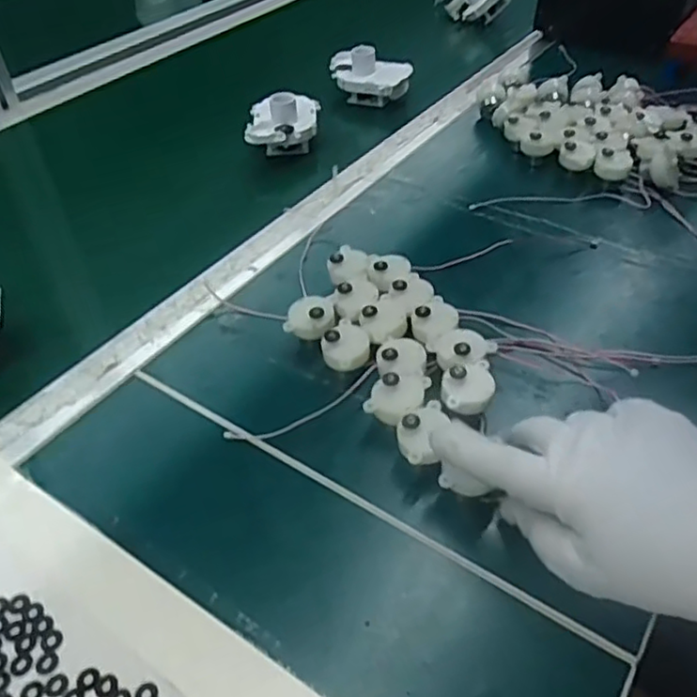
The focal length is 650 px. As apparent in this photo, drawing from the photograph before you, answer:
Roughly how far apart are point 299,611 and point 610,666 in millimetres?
150

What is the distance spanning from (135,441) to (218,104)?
753mm

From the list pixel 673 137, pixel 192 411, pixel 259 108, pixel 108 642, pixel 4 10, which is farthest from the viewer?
pixel 4 10

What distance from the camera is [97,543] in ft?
1.187

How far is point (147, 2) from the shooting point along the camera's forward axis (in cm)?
120.4

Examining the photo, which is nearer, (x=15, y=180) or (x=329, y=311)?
(x=329, y=311)

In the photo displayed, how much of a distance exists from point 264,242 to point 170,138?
531mm

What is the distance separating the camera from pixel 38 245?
35.43 inches

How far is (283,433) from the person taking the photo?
0.413 metres

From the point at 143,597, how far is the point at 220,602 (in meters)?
0.041

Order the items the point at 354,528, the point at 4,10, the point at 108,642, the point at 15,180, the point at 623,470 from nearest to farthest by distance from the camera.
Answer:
1. the point at 623,470
2. the point at 108,642
3. the point at 354,528
4. the point at 15,180
5. the point at 4,10

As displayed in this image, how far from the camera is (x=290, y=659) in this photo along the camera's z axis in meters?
0.314

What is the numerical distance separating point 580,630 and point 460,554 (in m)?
0.068

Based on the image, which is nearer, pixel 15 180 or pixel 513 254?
pixel 513 254

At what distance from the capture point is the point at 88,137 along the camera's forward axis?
3.029ft

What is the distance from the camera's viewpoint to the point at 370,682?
12.05 inches

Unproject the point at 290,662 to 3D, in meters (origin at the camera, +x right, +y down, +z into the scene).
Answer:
(-0.028, 0.150, 0.313)

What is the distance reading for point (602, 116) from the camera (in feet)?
2.101

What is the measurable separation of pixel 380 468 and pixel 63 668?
19.5 cm

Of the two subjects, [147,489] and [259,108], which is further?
[259,108]

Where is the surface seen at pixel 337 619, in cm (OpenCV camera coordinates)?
(-0.5, 13.6, 32.8)

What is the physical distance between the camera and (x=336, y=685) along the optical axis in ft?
1.001

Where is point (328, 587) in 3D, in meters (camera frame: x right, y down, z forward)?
(-0.011, 0.125, 0.341)
